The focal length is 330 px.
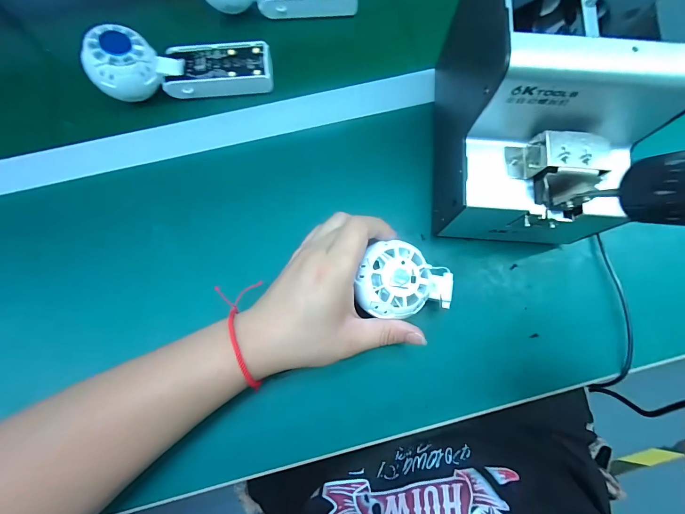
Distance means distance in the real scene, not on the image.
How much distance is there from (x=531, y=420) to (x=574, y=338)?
189 mm

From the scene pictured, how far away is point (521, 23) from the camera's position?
25.3cm

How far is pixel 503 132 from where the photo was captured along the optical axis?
0.807ft

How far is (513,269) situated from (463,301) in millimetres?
56

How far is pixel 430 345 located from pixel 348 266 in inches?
4.63

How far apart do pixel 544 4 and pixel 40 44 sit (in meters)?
1.136

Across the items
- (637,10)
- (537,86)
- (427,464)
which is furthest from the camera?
(427,464)

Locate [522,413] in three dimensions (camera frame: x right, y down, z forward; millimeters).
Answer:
(232, 201, 421)

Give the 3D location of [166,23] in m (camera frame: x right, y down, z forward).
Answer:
(-0.662, -0.876, 1.228)

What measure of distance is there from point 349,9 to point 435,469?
491mm

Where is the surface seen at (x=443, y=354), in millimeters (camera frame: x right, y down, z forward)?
(89, 86, 289)

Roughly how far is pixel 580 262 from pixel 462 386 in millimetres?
162

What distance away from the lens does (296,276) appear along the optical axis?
238mm

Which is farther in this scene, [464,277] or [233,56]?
[233,56]

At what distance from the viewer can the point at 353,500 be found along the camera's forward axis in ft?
0.961

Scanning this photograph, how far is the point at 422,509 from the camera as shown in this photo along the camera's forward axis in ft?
0.901

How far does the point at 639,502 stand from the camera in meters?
0.410

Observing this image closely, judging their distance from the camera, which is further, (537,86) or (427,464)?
(427,464)

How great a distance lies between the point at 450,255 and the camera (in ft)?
1.003

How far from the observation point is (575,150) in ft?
0.711

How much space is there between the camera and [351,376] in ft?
0.934

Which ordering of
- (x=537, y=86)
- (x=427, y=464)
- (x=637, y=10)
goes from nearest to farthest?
(x=537, y=86), (x=637, y=10), (x=427, y=464)

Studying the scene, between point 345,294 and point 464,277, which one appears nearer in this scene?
point 345,294
